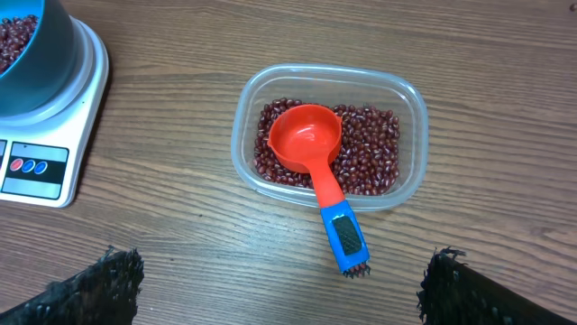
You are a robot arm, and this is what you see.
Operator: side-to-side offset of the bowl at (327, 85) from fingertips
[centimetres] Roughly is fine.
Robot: 4 cm right
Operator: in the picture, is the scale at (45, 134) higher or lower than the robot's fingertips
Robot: Higher
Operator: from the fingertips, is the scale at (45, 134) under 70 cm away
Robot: Yes
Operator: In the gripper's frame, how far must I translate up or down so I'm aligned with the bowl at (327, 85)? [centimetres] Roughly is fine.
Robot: 2 cm up
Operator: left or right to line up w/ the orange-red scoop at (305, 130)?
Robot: Right
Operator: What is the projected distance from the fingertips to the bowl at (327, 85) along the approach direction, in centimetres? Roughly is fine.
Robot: 20 cm
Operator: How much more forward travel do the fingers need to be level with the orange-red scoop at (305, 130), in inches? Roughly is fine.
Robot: 8 in
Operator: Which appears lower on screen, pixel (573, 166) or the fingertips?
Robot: The fingertips
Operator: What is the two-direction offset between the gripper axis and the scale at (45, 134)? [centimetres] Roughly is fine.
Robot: 26 cm left, 3 cm down
